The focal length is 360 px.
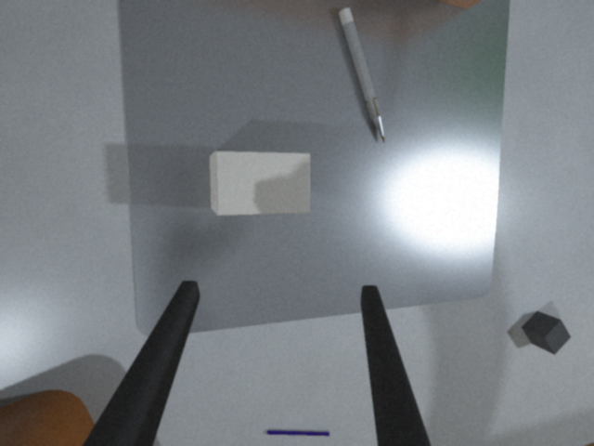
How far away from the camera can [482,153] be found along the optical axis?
357 mm

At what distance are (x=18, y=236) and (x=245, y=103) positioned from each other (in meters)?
0.188

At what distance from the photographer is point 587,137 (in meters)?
0.397

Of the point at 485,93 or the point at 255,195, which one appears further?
the point at 485,93

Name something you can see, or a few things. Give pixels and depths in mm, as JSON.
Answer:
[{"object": "block", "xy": [259, 182], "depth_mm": 234}, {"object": "cube", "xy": [546, 332], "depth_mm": 379}, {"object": "pen", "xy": [362, 69], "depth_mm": 301}]

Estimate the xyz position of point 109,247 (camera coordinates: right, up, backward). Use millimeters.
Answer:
(-140, -18, -270)

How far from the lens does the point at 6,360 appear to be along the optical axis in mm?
259

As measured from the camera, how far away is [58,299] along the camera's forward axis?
0.264m

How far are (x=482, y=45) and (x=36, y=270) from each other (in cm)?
42.2

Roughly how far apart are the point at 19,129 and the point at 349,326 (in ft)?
0.985

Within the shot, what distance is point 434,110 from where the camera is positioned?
0.336m

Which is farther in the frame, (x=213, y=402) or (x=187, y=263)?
(x=213, y=402)

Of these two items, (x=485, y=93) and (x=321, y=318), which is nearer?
(x=321, y=318)

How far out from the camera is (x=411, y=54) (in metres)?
0.322

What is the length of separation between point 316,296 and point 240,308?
0.068m

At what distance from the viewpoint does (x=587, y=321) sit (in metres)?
0.432

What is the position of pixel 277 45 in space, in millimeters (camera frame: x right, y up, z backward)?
(-15, 141, -287)

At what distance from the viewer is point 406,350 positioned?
360 millimetres
